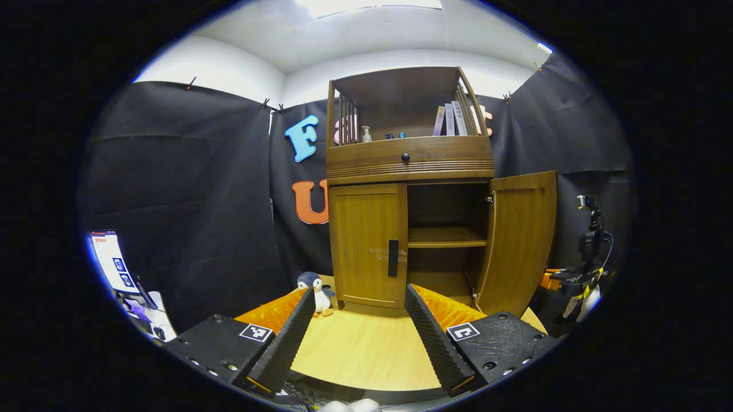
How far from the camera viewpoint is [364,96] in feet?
2.40

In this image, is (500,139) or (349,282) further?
(500,139)

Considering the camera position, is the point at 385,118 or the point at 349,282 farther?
the point at 385,118

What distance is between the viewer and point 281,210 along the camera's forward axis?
3.522 ft

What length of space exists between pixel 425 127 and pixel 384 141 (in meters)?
0.43

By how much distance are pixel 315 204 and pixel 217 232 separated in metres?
0.60

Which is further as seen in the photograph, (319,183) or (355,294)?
(319,183)

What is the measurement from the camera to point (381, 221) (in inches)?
21.77

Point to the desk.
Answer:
[361,349]

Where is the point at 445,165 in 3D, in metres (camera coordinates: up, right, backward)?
(0.140, 0.233, -0.472)

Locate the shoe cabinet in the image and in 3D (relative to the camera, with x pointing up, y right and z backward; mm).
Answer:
(409, 172), at (120, 132, -507)

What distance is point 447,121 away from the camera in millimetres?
613

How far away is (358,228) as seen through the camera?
580mm

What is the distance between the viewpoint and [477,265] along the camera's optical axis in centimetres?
54.6

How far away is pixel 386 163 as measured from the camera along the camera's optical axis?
529 mm

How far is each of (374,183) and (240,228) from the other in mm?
800

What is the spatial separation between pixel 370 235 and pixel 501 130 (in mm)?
1143

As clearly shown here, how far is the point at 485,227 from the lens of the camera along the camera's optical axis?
0.49 meters

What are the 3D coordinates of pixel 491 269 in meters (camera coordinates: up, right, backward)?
(-0.207, 0.382, -0.424)
